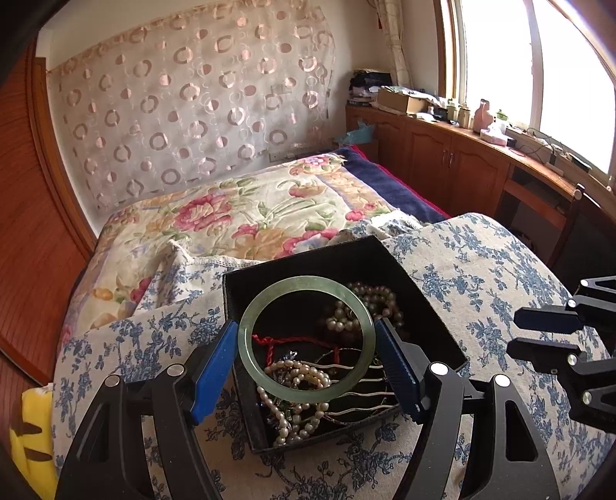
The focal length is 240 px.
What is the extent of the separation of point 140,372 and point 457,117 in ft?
6.271

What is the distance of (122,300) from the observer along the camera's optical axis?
0.569 metres

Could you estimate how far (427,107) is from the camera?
1.253 m

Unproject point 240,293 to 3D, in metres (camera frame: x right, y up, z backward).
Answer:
(-0.052, -0.024, -0.177)

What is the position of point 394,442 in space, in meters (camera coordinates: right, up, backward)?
(0.060, -0.126, -0.122)

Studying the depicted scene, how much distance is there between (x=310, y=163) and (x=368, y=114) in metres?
0.901

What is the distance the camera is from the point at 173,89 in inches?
46.49

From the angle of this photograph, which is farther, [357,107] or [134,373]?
[357,107]

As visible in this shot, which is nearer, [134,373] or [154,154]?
[134,373]

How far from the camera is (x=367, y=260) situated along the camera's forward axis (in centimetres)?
19.8

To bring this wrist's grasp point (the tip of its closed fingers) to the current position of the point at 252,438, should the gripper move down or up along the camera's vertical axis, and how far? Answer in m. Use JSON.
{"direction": "down", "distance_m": 0.052}

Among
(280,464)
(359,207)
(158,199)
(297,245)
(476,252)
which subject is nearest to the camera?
(280,464)

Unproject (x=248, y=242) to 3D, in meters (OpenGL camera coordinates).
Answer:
(-0.190, 0.062, -0.741)

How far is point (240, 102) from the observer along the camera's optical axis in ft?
4.840

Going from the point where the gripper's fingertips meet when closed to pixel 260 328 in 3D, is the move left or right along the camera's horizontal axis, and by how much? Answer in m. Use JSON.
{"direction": "left", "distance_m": 0.039}

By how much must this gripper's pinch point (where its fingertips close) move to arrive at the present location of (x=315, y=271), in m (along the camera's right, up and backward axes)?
(0.006, 0.027, -0.059)

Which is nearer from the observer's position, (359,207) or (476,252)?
(476,252)

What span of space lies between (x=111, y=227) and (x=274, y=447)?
126.2 centimetres

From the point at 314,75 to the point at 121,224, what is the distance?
176.2 cm

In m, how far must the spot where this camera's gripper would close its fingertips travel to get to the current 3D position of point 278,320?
0.069

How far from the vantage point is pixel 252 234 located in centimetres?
77.9

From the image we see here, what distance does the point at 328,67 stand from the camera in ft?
4.882

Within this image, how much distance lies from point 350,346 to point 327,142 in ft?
6.858

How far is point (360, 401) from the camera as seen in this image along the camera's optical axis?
0.144 metres

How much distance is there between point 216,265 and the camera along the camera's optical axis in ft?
2.170

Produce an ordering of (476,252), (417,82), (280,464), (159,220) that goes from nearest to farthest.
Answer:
1. (280,464)
2. (476,252)
3. (159,220)
4. (417,82)

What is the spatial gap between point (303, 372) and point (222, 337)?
2.78 inches
